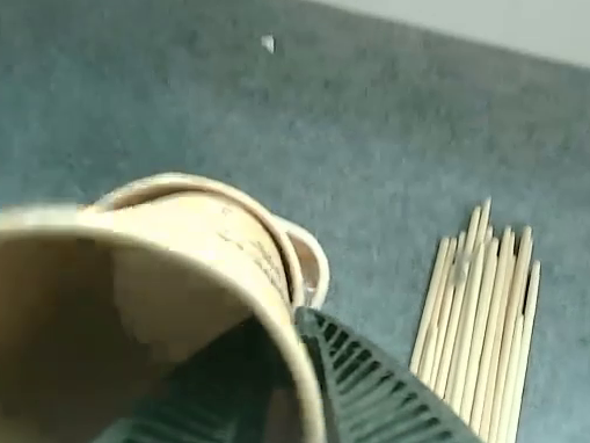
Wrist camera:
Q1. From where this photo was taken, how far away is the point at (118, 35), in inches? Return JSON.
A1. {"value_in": 15.8}

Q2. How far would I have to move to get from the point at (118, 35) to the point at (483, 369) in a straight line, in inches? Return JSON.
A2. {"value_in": 13.7}

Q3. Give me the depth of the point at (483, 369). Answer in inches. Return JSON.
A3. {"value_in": 12.1}

